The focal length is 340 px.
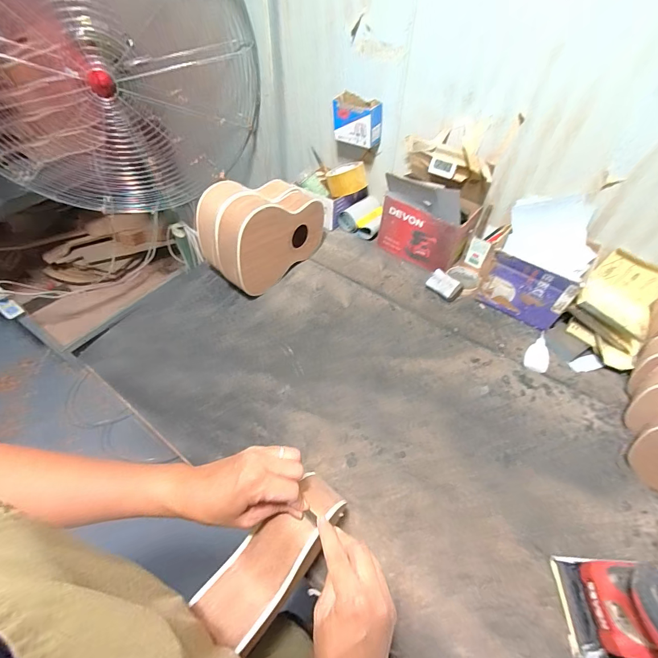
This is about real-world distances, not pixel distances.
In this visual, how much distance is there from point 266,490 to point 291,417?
0.280 meters

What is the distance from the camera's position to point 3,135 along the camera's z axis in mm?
1211

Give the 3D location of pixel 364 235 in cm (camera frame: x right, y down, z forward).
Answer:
(9.4, -24.9, 92.0)

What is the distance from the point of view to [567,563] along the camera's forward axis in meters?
0.479

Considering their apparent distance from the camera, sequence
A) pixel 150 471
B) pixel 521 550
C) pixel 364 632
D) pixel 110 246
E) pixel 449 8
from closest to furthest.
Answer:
pixel 364 632 → pixel 150 471 → pixel 521 550 → pixel 449 8 → pixel 110 246

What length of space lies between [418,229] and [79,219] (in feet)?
5.147

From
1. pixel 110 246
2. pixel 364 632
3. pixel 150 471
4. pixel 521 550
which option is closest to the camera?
pixel 364 632

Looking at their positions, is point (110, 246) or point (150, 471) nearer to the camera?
point (150, 471)

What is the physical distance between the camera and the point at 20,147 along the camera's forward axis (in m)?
1.226

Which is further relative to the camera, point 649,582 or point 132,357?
point 132,357

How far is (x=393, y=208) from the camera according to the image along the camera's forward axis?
80.7 centimetres

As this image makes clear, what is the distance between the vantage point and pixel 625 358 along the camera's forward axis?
65.2 cm

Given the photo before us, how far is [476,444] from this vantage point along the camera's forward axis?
594mm

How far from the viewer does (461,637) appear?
1.454ft

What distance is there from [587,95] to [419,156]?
30.9cm

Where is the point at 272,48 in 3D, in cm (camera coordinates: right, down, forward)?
(-14.2, -71.0, 86.9)

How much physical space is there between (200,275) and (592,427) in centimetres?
87.3

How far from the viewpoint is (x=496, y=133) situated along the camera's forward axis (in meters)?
0.687

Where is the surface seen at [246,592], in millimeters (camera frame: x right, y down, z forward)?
(-89, 283, 370)

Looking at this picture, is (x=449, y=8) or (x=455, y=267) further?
(x=455, y=267)

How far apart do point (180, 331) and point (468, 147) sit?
28.71 inches

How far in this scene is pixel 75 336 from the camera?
5.075 feet

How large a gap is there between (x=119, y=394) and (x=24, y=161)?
1.188 m
